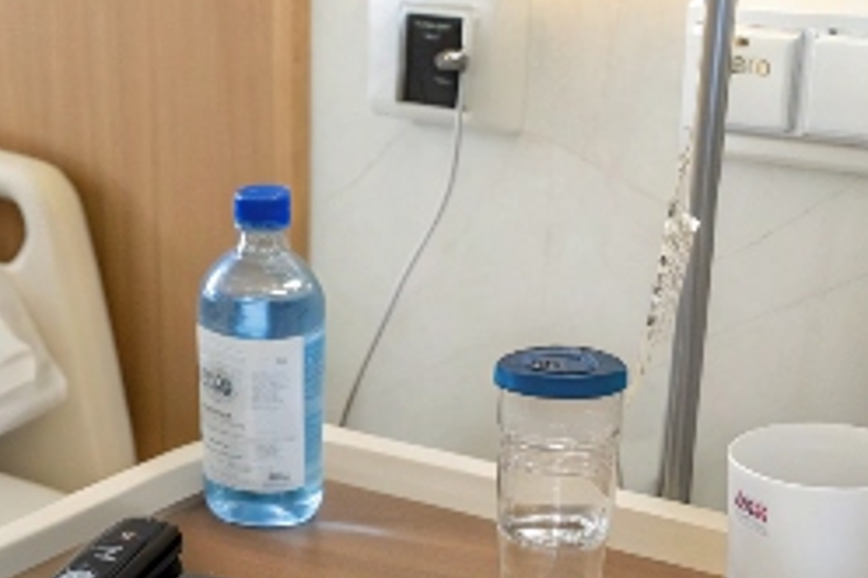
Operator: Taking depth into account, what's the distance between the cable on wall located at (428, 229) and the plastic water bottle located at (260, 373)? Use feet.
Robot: ~0.9 feet.
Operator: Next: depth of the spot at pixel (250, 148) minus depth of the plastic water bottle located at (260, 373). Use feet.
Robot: ~1.0 feet.
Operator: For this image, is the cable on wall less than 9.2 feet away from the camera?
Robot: Yes.
